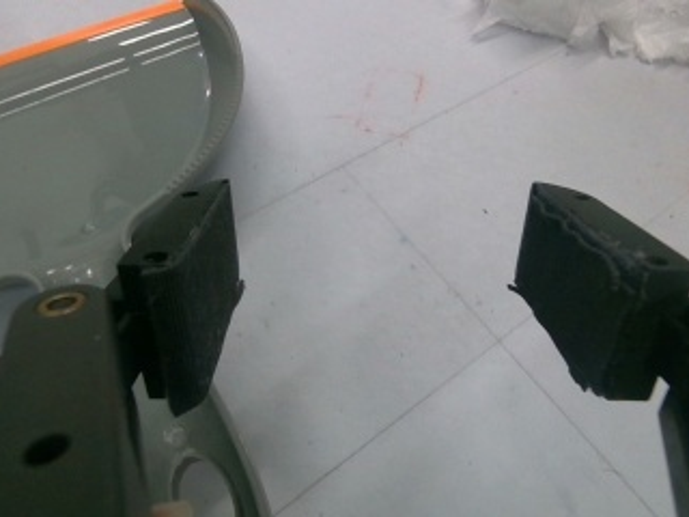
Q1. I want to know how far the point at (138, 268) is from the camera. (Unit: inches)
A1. ~3.0 in

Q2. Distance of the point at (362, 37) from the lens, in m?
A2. ~0.239 m

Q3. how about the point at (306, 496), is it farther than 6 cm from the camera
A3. yes

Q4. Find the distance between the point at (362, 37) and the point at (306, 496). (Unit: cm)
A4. ~21.0 cm

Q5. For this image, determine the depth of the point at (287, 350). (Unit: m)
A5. ~0.156 m

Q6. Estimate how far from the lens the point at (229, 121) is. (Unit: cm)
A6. ~16.1 cm

